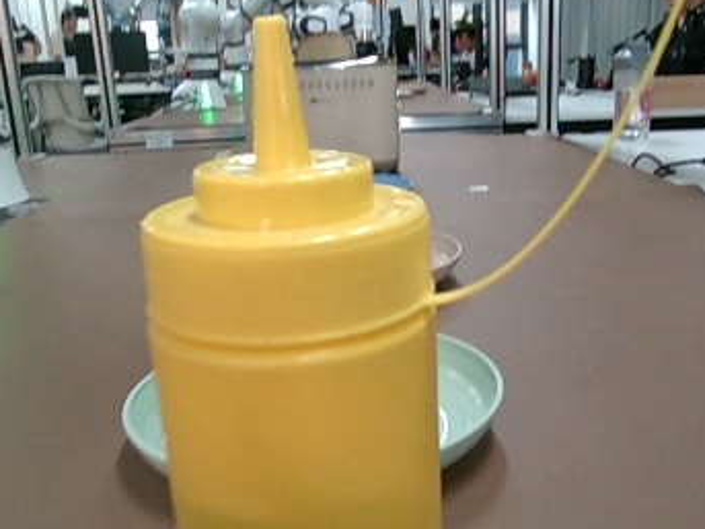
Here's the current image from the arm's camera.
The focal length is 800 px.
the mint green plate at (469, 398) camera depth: 0.43 meters
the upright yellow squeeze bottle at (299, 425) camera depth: 0.15 meters
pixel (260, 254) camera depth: 0.15 meters
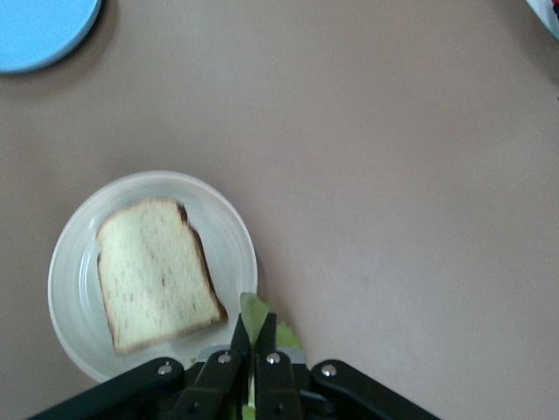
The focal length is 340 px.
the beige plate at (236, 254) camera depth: 0.32 meters
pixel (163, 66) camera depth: 0.37 meters
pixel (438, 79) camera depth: 0.36 meters
